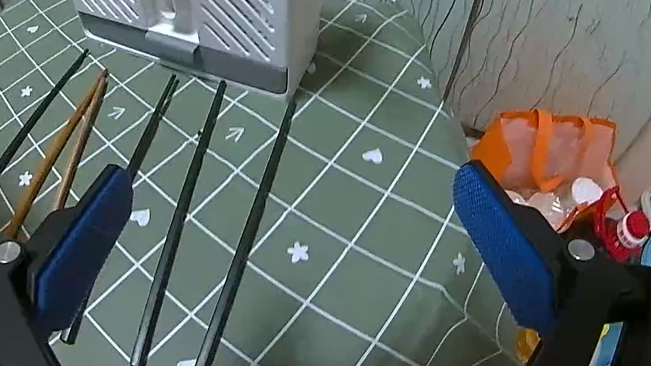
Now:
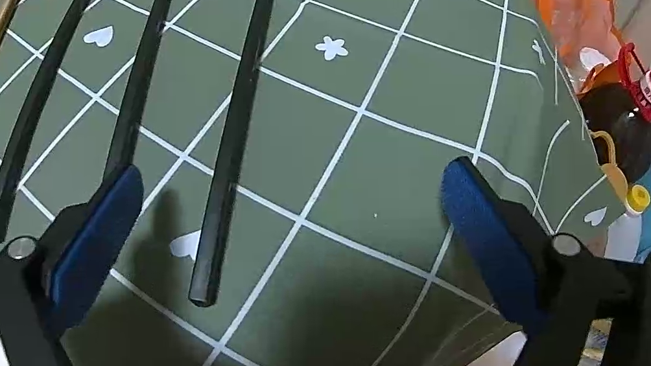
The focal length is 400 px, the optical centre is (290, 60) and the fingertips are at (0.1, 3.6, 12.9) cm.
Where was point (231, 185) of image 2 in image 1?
[218, 336]
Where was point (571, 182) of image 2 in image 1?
[463, 360]
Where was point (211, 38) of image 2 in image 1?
[217, 233]
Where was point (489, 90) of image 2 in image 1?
[400, 298]
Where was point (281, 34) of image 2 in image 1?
[265, 237]
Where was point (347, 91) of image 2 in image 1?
[301, 287]
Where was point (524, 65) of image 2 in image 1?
[438, 279]
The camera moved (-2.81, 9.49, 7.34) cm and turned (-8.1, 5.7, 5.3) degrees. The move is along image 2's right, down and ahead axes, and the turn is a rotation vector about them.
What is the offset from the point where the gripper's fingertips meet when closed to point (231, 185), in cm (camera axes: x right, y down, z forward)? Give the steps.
Match in image 1: (218, 336)
Lens distortion: too large to triangulate
Depth by eye ≈ 13.3 cm
Right of the camera = (x − centre x) × depth / focal length = (231 − 290) × 13.3 / 400 = -2.0 cm
Down from the camera = (y − centre y) × depth / focal length = (185 − 60) × 13.3 / 400 = 4.2 cm
From the fingertips = (right, down, depth) − fingertips = (-2.0, 4.2, 13.3) − (0.1, 3.6, 12.9) = (-2.1, 0.6, 0.4) cm
If I closed now, would that point be between the fingertips? maybe
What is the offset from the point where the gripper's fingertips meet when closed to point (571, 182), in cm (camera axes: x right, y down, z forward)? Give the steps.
Match in image 1: (463, 360)
Lens distortion: noticeable, but triangulation still works here
With the camera's turn undone = (463, 360) rotated by (8.1, -5.7, -5.3) degrees = (426, 258)
Disparity in x = 426 − 571 = -145 px
Pixels from centre = 426 − 290 = 136 px
Depth = (focal length × move right − pixels from centre × move ahead) / disparity = (400 × (-2.81) − 136 × 7.34) / (-145) = (-1124 − 998.24) / (-145) = -2122.24 / (-145) = 14.6 cm
Right of the camera ≈ 13.1 cm
Down from the camera ≈ 5.7 cm
From the fingertips = (right, down, depth) − fingertips = (13.1, 5.7, 14.6) − (0.1, 3.6, 12.9) = (13.0, 2.1, 1.7) cm
If I closed now, would that point be between the fingertips? no
